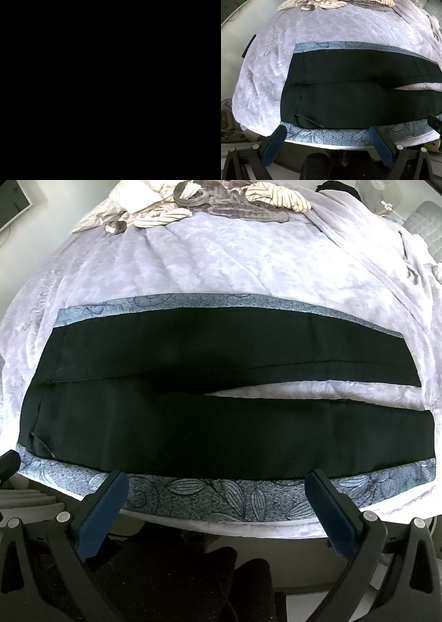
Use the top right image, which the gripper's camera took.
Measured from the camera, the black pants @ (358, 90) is 25.6 cm away.
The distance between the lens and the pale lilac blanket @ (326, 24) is 38.4 cm.
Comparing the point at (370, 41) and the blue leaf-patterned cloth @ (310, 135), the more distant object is the point at (370, 41).
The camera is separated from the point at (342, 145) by 21.8 cm.
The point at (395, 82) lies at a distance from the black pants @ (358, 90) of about 14.5 cm.
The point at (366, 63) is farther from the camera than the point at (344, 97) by 5.3 cm.
